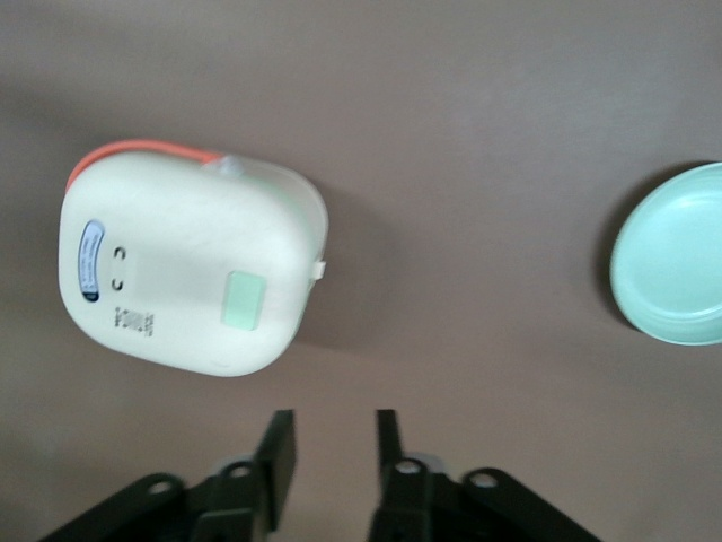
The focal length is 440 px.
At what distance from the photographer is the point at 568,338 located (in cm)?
51.3

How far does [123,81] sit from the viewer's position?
17.74 inches

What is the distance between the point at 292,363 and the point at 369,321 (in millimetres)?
113

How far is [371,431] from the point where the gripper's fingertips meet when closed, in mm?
442

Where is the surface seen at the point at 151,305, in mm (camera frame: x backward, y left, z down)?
(-326, 162, 25)

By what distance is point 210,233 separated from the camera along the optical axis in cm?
30.8

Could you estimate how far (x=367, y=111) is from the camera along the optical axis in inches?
17.64

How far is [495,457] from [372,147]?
1.398 feet

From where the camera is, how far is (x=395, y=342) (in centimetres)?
52.7

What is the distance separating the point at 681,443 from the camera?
0.549m

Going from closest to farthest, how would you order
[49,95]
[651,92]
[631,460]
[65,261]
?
[65,261]
[651,92]
[49,95]
[631,460]

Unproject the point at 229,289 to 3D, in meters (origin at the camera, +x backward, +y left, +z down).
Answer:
(-0.319, 0.100, 0.013)

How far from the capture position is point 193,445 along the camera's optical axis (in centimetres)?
59.1

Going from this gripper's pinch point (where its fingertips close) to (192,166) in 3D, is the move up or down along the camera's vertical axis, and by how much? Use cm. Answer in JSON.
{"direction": "up", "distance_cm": 13.0}

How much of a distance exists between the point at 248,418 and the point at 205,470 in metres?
0.113

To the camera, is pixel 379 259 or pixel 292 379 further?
pixel 292 379

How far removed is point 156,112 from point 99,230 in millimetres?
206

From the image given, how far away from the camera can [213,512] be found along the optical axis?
0.087 m

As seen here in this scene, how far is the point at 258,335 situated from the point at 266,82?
0.267 m

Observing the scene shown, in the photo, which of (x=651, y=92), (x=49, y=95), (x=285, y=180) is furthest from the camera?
(x=49, y=95)

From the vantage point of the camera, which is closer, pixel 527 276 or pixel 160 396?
pixel 527 276

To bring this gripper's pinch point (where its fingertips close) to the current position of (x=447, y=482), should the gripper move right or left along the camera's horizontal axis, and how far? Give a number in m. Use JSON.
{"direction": "right", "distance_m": 0.031}

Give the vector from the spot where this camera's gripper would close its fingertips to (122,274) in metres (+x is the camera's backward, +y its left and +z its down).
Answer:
(-0.165, 0.171, -0.051)

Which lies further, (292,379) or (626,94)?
(292,379)

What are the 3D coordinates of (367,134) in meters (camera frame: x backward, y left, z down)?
(-0.455, -0.001, -0.143)

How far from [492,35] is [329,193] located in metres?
0.225

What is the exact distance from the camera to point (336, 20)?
424 mm
